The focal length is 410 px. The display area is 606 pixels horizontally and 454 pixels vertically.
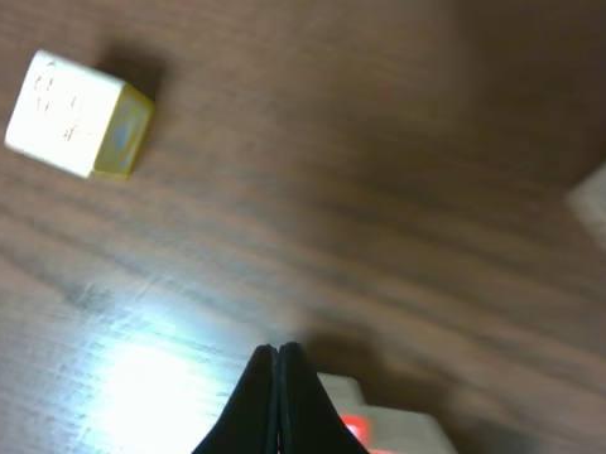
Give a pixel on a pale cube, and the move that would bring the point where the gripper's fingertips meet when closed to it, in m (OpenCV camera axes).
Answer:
(78, 114), offset (-0.063, -0.070, 0.028)

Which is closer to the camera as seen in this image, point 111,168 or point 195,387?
point 111,168

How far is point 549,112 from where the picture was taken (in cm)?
15.6

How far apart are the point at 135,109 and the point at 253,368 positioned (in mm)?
101

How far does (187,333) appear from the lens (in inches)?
6.15

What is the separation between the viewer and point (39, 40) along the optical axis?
5.89 inches

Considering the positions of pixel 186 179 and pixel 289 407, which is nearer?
pixel 289 407

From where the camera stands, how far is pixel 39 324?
6.08 inches

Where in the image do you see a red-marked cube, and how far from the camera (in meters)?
(385, 428), 0.144 meters

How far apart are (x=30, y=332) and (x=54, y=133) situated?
0.084 m

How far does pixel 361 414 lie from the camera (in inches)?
5.78

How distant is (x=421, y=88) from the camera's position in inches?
6.07

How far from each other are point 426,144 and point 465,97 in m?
0.022

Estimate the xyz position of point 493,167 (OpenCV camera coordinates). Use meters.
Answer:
(0.070, -0.022, 0.156)

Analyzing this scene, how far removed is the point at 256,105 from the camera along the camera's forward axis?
0.153 meters

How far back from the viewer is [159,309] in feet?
0.510

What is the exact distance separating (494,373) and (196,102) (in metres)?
0.152

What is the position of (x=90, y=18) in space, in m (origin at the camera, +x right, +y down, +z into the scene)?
(-0.082, -0.080, 0.150)

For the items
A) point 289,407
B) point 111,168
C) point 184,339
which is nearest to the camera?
point 289,407
